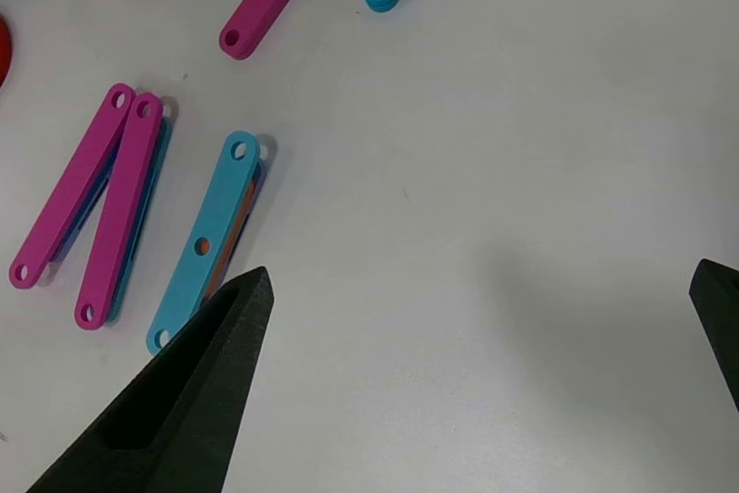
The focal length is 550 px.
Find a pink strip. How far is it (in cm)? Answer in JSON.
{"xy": [144, 119], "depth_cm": 28.8}
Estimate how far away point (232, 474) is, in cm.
26.2
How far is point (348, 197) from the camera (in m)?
0.259
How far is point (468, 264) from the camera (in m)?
0.237
